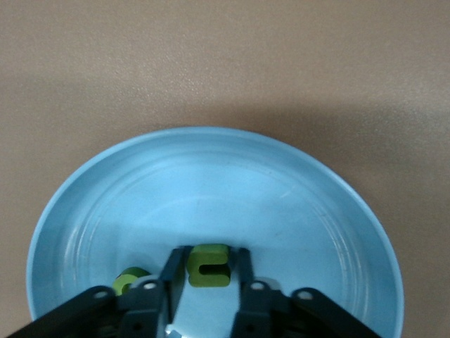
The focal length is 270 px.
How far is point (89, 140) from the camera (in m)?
0.156
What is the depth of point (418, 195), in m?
0.148
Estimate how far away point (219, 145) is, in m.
0.136
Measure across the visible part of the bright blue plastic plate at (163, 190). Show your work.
Actual span ≈ 17.1 cm
Edge pixels: (41, 218), (387, 237)
Span in pixels = √((387 - 41)² + (237 - 218)²) = 347 px
